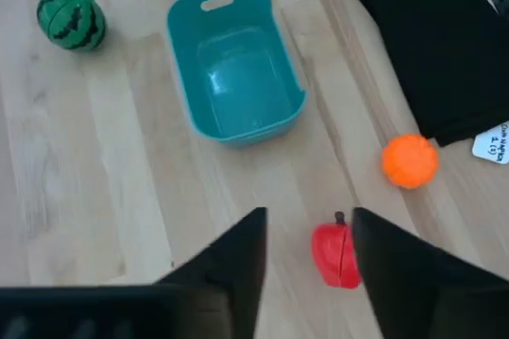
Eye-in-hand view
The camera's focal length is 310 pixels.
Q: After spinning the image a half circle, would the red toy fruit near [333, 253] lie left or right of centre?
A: left
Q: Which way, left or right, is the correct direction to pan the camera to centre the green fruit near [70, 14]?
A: left
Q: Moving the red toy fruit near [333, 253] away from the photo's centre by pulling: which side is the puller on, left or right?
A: right
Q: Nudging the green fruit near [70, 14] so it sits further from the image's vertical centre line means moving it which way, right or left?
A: left
